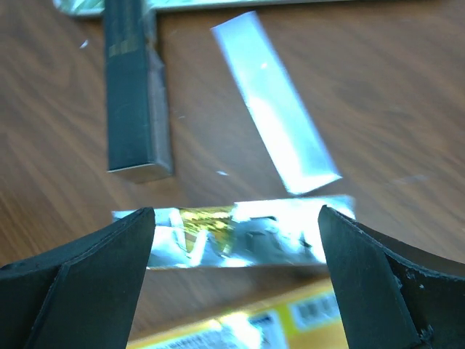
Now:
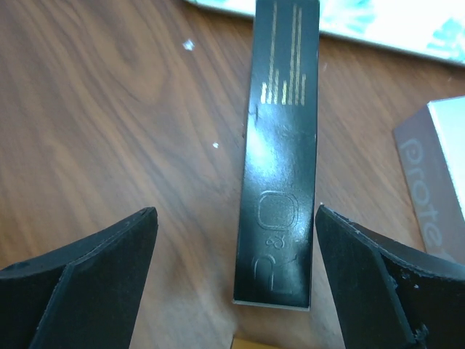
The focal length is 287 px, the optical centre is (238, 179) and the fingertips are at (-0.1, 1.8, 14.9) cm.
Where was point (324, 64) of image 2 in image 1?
[173, 30]
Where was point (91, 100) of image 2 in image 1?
[26, 95]
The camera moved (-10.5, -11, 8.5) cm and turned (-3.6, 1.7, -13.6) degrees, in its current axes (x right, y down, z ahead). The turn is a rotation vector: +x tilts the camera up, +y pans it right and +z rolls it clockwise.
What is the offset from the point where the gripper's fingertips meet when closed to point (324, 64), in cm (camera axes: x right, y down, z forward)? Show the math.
In image 1: (173, 30)
Lens distortion: small
Without the rotation = (173, 30) rotated by (3.6, -1.7, 13.6) degrees = (202, -7)
Disparity in x = 202 − 324 = -122 px
Pixels from centre = 202 − 238 = -36 px
Depth = (focal length × move right − pixels from centre × move ahead) ÷ disparity = (287 × (-10.5) − (-36) × 8.5) ÷ (-122) = (-3013.5 − (-306)) ÷ (-122) = -2707.5 ÷ (-122) = 22.2 cm
Right of the camera = (x − centre x) × depth ÷ focal length = (324 − 238) × 22.2 ÷ 287 = 6.7 cm
Down from the camera = (y − centre y) × depth ÷ focal length = (64 − 179) × 22.2 ÷ 287 = -8.9 cm
From the fingertips = (right, down, depth) − fingertips = (6.7, -8.9, 22.2) − (-0.1, 1.8, 14.9) = (6.8, -10.7, 7.3) cm
Would the fingertips close on that exact spot? no
